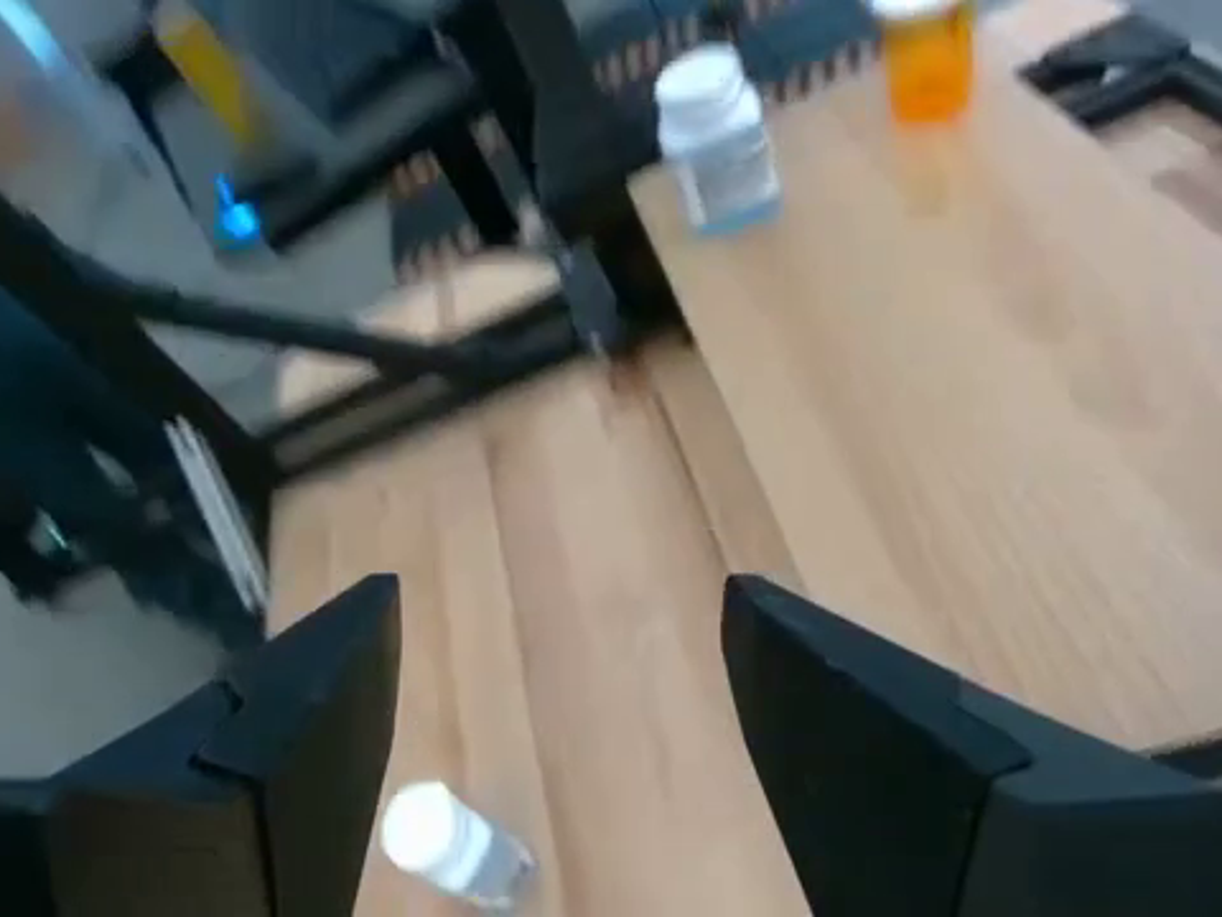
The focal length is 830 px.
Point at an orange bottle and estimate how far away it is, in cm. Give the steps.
Position in the image: (943, 90)
Endpoints: (887, 61), (973, 61)
Span in pixels = 973 − 887 = 86 px
Physical span ≈ 4.0 cm
Depth = focal length × physical span ÷ span in pixels = 830 × 4.0 ÷ 86 = 38.6 cm
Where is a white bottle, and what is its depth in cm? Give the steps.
Position in the image: (711, 113)
Endpoints: (691, 53), (739, 227)
Span in pixels = √((739 − 691)² + (227 − 53)²) = 180 px
Physical span ≈ 9.0 cm
Depth = focal length × physical span ÷ span in pixels = 830 × 9.0 ÷ 180 = 41.5 cm
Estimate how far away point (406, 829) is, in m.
0.390
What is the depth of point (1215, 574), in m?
0.253
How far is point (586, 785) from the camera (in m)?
0.452
